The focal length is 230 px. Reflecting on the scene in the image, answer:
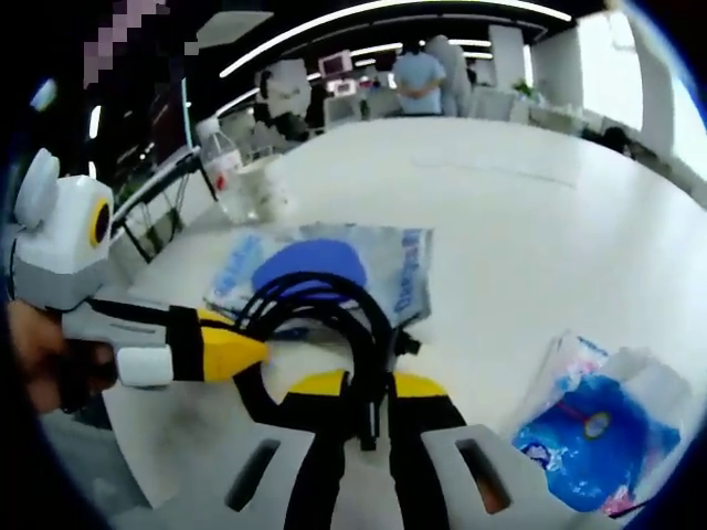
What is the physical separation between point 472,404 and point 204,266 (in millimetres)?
336

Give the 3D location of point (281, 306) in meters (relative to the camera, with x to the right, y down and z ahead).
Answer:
(-0.059, 0.026, 0.156)

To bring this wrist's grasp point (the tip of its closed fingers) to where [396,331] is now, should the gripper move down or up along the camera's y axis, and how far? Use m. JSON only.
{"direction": "up", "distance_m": 0.020}

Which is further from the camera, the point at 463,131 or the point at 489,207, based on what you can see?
the point at 463,131

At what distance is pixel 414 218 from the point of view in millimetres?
249

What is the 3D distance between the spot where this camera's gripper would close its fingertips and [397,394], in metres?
0.044

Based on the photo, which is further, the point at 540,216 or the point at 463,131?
the point at 463,131

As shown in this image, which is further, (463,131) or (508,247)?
(463,131)

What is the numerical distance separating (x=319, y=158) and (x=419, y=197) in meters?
0.348

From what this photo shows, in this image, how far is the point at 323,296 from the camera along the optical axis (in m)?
0.159

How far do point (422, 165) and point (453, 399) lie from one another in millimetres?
363

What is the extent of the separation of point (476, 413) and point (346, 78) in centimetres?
366.6

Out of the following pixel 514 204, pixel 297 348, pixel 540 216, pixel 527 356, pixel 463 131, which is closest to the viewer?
pixel 527 356

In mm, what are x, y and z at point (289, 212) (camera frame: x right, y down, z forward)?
(-108, -82, 321)

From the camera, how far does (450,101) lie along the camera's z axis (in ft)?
5.946

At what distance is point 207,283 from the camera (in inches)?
9.42

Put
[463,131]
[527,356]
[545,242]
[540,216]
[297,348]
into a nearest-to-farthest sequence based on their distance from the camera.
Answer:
[527,356]
[297,348]
[545,242]
[540,216]
[463,131]

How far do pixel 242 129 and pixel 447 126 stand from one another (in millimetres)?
4898

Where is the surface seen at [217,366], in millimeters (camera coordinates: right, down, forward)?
(-80, 53, 100)

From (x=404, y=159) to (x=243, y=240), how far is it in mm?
315

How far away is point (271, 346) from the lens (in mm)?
161

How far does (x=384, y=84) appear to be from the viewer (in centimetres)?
244.1

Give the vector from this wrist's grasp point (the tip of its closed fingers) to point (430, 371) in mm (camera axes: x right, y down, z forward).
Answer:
(28, 7, 0)

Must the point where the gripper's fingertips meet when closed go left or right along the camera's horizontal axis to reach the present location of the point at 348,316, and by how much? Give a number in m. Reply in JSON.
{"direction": "left", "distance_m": 0.021}

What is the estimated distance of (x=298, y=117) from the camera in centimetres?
245.7

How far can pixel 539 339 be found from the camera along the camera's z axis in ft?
0.396

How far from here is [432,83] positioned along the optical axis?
64.12 inches
